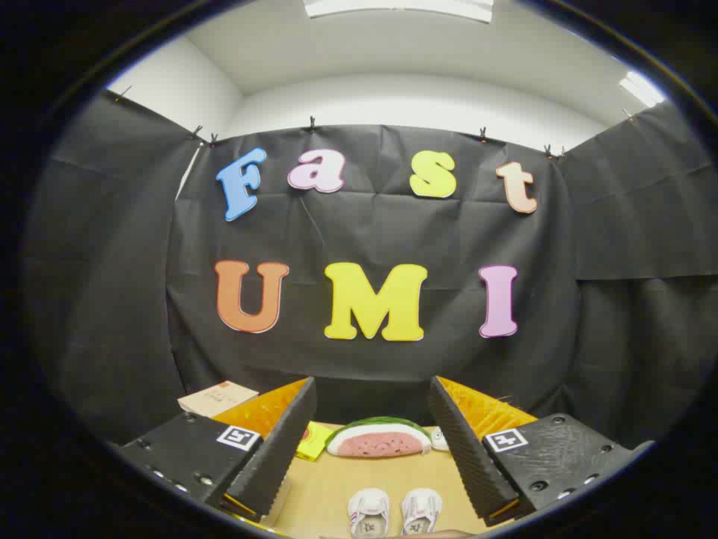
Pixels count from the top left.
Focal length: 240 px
Operator: Please estimate how far the watermelon-slice toy @ column 380, row 437 lies from the spot at column 263, row 129. If it isn't there, say 'skip'.
Robot: 1689 mm
Operator: What's the camera's distance to the spot at column 286, row 357?
Robot: 829 mm
Operator: Distance of the spot at column 379, row 297 from the lens?
Robot: 849 mm
